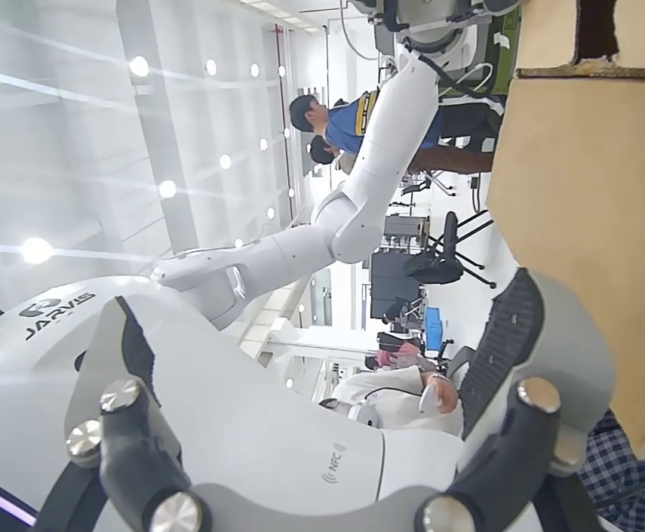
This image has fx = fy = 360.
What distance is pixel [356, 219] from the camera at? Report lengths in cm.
Estimated at 61.1 cm.
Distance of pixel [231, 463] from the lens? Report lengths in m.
It's about 0.285 m away.
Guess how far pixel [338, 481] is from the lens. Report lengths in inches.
Close to 11.4 in.
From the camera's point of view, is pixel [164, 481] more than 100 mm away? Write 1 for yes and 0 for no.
0
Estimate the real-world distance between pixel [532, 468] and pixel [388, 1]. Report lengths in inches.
Looks like 15.1 in.
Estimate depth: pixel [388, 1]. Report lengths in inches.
Depth: 12.7 in.
